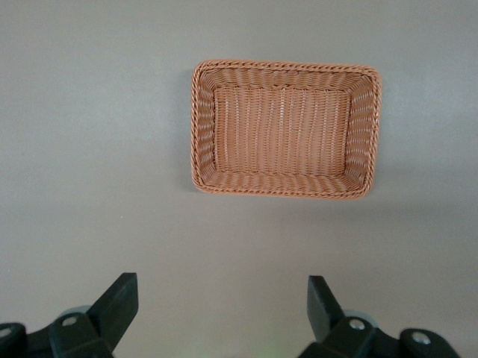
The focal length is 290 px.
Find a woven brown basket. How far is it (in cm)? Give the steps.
Location: (281, 128)
Edge pixels: (192, 124), (378, 133)
Apparent size = √((378 - 192)² + (133 - 124)²) = 186 px
Physical size ≈ 34.2 cm
Distance = focal length · physical size / apparent size = 290 · 34.2 / 186 = 53.3 cm
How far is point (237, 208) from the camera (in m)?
0.625
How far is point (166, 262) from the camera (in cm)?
64.7
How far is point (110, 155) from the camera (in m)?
0.611
